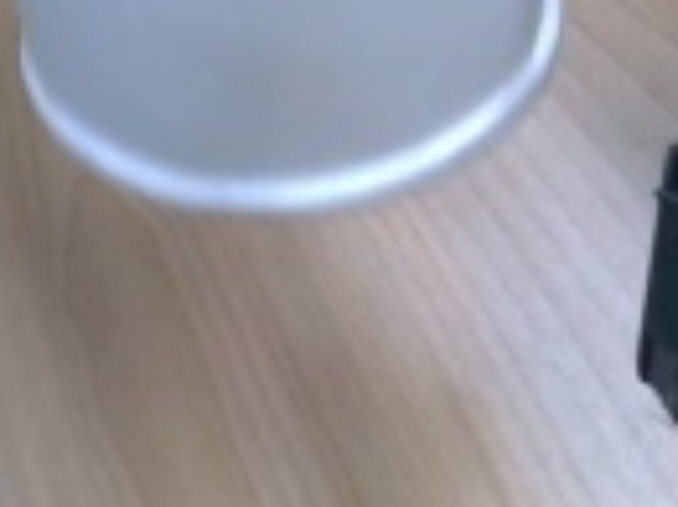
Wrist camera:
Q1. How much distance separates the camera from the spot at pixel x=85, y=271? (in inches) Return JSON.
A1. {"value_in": 9.4}

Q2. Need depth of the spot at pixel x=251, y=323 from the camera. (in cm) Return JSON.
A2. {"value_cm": 22.7}

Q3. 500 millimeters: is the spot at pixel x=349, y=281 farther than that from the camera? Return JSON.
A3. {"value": false}

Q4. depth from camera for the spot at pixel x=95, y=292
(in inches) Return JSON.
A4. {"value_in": 9.3}

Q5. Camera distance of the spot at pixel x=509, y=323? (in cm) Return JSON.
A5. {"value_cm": 22.0}

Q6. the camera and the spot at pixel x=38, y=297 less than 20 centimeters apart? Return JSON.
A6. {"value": false}

